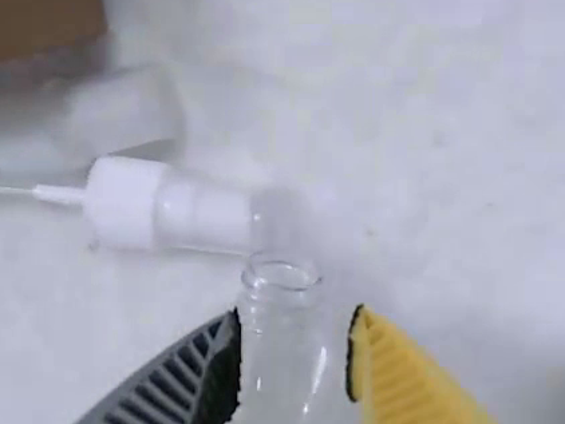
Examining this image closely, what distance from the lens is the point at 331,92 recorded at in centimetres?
14.0

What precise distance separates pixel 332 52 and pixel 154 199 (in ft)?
0.17

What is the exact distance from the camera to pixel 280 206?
153mm

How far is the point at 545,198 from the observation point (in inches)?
5.53

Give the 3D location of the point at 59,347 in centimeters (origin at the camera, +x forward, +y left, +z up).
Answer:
(18.6, 6.9, -4.2)

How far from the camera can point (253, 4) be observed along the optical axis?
0.447 feet

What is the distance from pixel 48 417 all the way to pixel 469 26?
0.17 meters

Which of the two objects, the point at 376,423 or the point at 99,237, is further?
the point at 99,237

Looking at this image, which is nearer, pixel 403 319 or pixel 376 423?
pixel 376 423

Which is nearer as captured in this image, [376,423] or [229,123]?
[376,423]

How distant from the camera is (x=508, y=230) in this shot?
0.14m

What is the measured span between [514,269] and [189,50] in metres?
0.09

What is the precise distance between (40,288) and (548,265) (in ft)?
0.46

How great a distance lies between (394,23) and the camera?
13.2cm

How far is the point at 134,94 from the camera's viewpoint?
5.56 inches

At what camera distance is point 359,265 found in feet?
0.51

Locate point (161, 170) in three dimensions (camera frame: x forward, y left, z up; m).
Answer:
(0.142, 0.028, 0.010)

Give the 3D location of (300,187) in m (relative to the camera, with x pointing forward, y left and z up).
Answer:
(0.151, -0.004, 0.006)

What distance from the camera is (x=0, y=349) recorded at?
0.19 m

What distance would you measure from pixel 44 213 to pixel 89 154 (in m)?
0.03

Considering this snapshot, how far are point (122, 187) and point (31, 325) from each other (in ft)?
0.24
